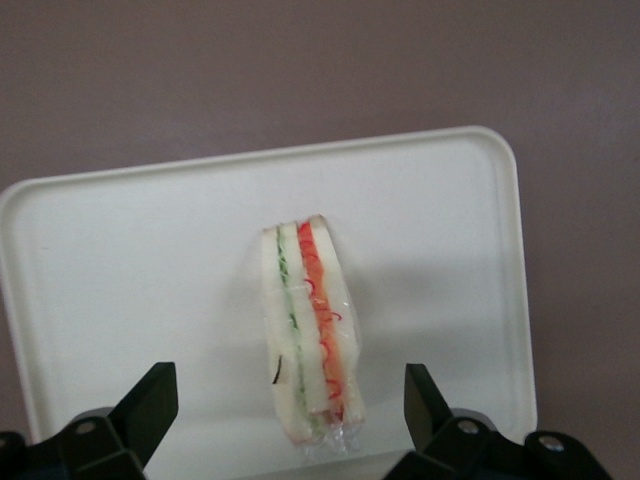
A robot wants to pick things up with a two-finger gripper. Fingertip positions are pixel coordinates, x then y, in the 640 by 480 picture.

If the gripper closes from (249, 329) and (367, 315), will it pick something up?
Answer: Yes

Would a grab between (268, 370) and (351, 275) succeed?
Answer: No

